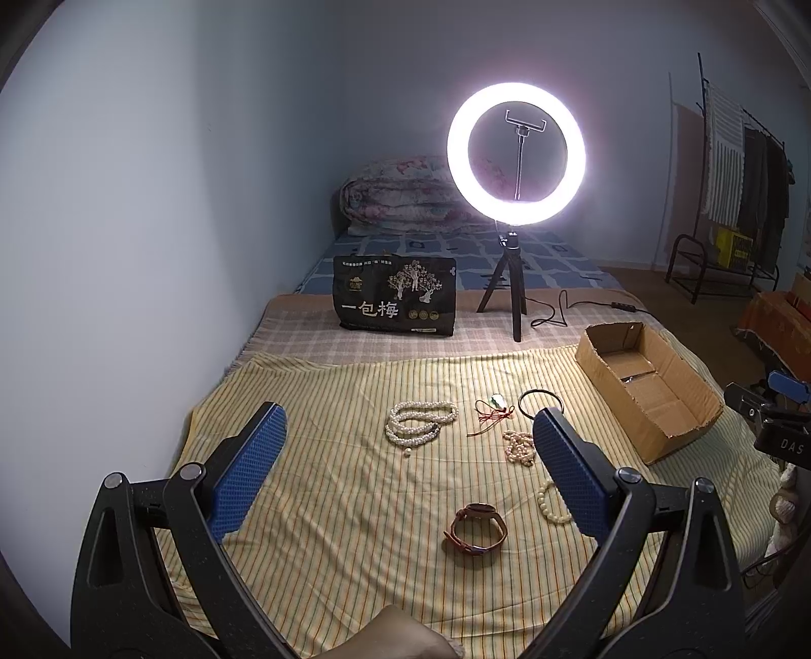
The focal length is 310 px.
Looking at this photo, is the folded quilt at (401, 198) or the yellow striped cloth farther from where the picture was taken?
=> folded quilt
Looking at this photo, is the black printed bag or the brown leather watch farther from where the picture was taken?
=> black printed bag
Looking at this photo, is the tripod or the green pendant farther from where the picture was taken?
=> tripod
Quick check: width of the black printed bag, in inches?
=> 6
